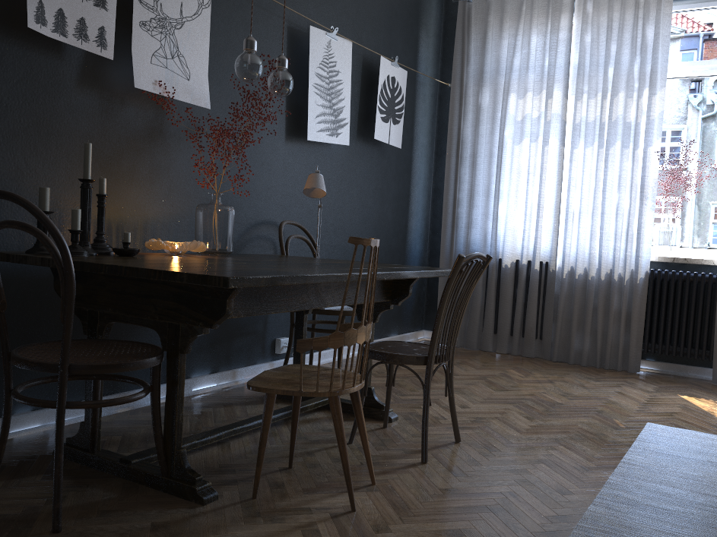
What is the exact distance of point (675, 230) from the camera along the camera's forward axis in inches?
187

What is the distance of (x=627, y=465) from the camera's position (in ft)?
8.72

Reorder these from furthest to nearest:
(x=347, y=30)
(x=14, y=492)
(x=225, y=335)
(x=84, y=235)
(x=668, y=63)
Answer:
(x=668, y=63)
(x=347, y=30)
(x=225, y=335)
(x=84, y=235)
(x=14, y=492)

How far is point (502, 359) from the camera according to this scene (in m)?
4.98

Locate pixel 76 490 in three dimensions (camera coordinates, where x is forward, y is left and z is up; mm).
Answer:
(2134, 890, -701)

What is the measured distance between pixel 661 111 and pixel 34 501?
441cm

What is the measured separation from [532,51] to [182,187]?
10.2 ft

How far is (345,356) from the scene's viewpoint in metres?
4.66

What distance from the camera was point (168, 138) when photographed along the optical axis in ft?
10.5

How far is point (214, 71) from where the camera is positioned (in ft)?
11.3

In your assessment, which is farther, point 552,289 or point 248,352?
point 552,289

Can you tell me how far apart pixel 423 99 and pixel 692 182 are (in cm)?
213

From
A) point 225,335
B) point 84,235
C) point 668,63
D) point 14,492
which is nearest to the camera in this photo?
point 14,492

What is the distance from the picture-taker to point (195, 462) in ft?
8.00

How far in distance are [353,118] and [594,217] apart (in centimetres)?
187

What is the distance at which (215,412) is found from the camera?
10.3ft

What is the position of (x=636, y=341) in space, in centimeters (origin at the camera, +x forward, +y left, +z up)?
(471, -195, -51)

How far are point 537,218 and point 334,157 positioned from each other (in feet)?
5.47

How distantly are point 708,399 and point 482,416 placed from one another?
5.40ft

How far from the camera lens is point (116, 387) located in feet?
10.0

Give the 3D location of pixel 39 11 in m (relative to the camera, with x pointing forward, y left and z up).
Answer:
(2.50, 1.17, 0.94)

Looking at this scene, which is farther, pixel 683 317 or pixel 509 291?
pixel 509 291
